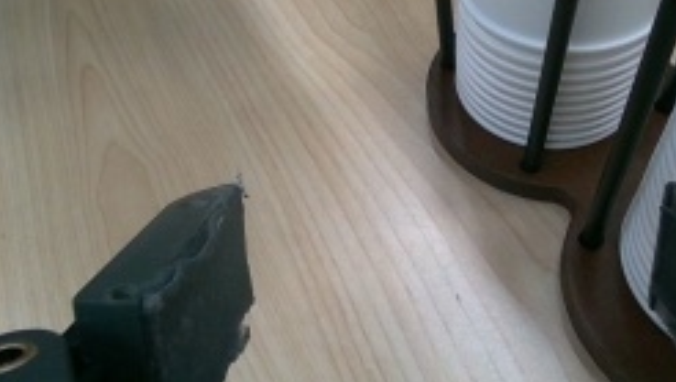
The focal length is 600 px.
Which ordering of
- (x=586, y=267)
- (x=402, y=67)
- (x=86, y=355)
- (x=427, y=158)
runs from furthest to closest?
(x=402, y=67) → (x=427, y=158) → (x=586, y=267) → (x=86, y=355)

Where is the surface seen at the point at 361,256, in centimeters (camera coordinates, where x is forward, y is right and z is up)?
(22.3, 0.9, -2.5)

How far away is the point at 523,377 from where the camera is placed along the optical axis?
0.188 metres

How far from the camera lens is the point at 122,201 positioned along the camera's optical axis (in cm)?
25.6

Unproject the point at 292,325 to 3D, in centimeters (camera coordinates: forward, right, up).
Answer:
(21.1, -1.5, -4.7)

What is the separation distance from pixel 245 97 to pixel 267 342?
0.121 meters

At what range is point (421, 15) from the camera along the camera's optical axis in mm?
302

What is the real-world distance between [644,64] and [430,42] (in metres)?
0.158

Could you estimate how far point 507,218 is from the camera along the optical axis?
0.732 ft

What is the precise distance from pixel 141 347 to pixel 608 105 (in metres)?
0.190

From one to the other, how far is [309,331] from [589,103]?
12.7 cm

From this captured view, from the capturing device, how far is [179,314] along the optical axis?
75 millimetres

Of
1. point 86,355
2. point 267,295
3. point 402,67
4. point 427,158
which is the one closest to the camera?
point 86,355

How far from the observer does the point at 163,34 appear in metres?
0.319

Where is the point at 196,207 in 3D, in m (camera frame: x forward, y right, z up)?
(0.095, -0.021, -0.003)

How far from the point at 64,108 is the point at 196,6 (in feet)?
0.285

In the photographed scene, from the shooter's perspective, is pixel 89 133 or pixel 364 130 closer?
pixel 364 130

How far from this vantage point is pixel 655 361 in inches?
6.84

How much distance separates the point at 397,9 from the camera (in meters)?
0.306

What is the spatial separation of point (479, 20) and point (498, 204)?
7.1 centimetres

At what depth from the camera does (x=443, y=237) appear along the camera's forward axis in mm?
223

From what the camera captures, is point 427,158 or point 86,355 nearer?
point 86,355

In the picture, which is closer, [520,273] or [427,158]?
[520,273]
